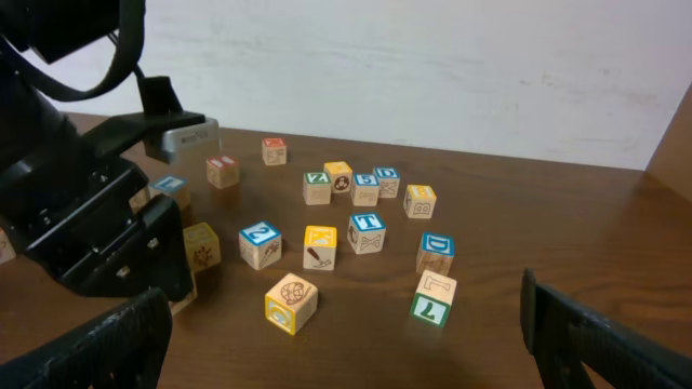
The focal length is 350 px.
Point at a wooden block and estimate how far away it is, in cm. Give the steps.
Position in the image: (292, 296)
Opposite edges: (276, 324), (304, 281)
Size in pixels = √((304 − 276)² + (324 − 281)²) = 51 px
Real size ≈ 4.0 cm
Depth = focal length × real size ÷ size in pixels = 350 × 4.0 ÷ 51 = 27.5 cm
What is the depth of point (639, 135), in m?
0.61
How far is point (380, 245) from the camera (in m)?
0.37
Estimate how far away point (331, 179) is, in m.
0.44
